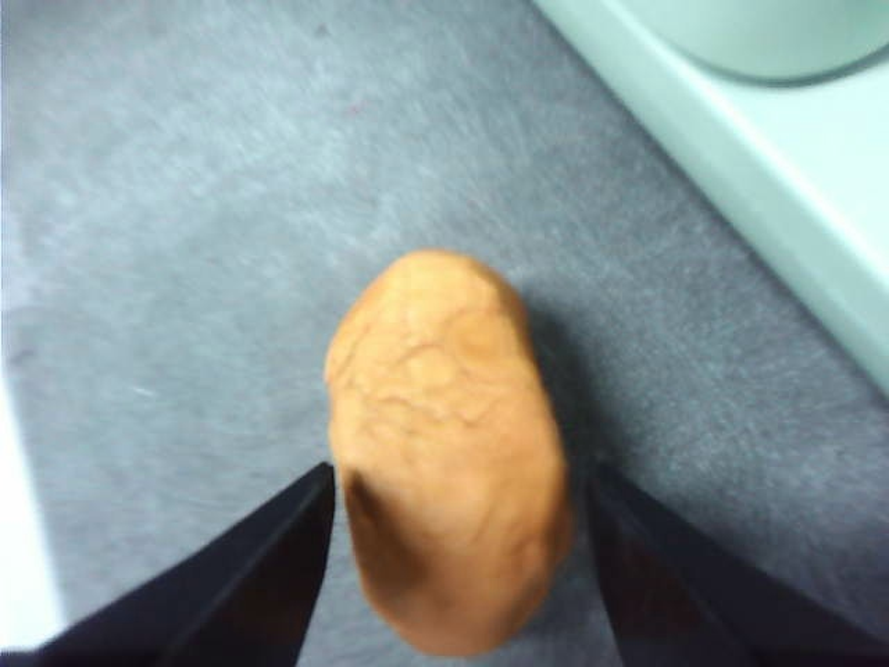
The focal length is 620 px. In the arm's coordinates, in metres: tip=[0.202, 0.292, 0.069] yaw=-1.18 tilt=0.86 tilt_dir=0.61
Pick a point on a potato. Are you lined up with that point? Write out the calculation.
Potato: pixel (445, 445)
Where the gripper would land if lowered straight down: (460, 482)
Gap right in the image ≈ 0.002 m
Gap up in the image ≈ 0.001 m
Image right, in the arm's axes = (cos(yaw), sin(yaw)) = (cos(-1.18), sin(-1.18)) = (0.381, -0.925)
Image up, in the arm's axes = (-sin(yaw), cos(yaw)) = (0.925, 0.381)
Move = gap right × image right + gap up × image up = 0.002 × (0.381, -0.925) + 0.001 × (0.925, 0.381) = (0.002, -0.001) m
Goal = tip + move = (0.202, 0.292) + (0.002, -0.001) = (0.204, 0.291) m
Distance to move = √(0.002² + (-0.001)²) = 0.002 m
Lined up (within 0.02 m)? 0.002 < 0.02, so yes
